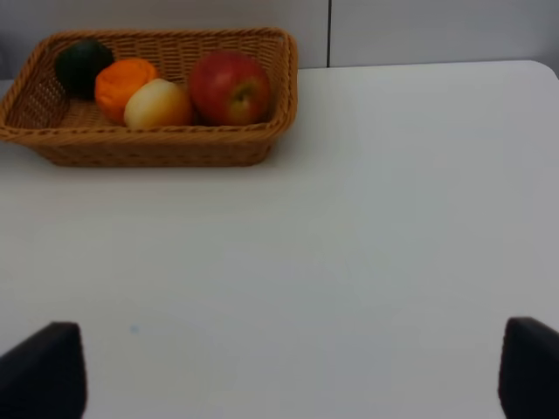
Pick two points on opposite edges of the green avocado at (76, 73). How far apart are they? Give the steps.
Physical span ≈ 7.1 cm
Edge pixels: (66, 93), (95, 39)
Span in the image = √((95 − 66)² + (93 − 39)²) = 61 px
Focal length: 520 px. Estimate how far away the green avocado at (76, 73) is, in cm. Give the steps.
Depth = focal length × physical span / span in the image = 520 × 7.1 / 61 = 60.5 cm
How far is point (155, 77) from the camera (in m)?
0.558
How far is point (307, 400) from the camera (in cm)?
38.5
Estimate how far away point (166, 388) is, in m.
0.396
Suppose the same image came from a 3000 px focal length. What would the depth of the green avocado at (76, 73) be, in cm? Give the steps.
Depth = focal length × physical span / span in the image = 3000 × 7.1 / 61 = 349.2 cm
